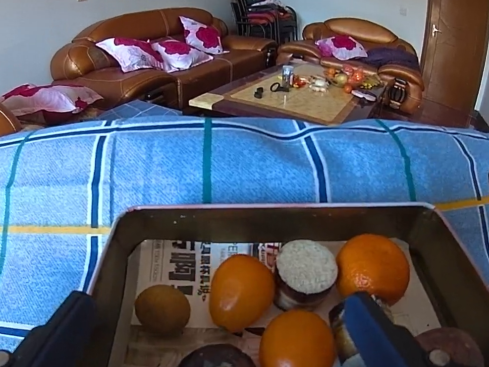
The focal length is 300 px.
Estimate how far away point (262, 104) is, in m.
1.308
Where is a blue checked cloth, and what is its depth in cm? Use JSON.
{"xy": [13, 215], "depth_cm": 19.4}
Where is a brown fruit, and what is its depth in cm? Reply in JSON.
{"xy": [162, 307], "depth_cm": 14.7}
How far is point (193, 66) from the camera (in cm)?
216.8
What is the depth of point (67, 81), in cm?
182.6
